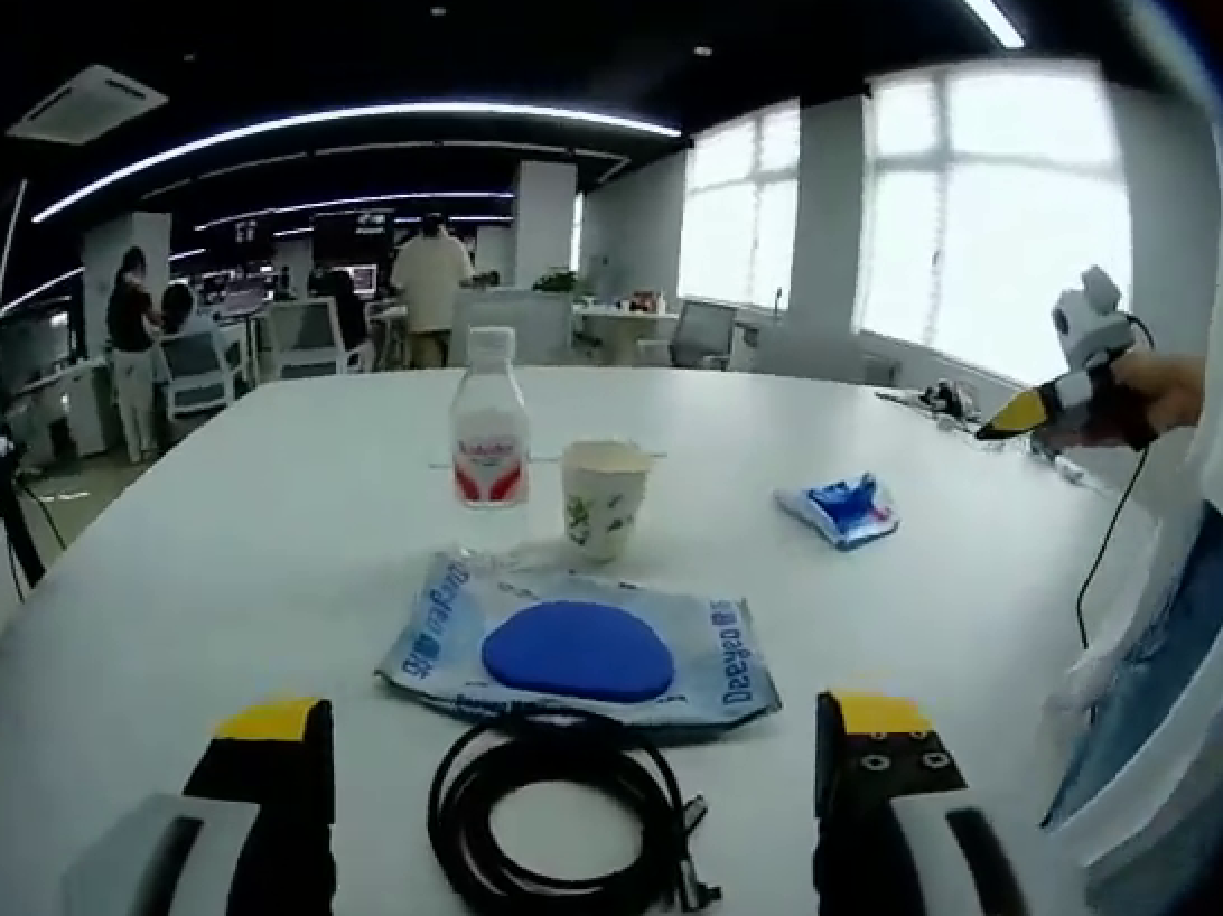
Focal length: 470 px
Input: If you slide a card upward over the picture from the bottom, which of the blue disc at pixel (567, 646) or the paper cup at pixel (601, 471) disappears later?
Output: the paper cup
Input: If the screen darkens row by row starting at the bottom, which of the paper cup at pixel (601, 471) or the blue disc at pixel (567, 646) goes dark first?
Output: the blue disc
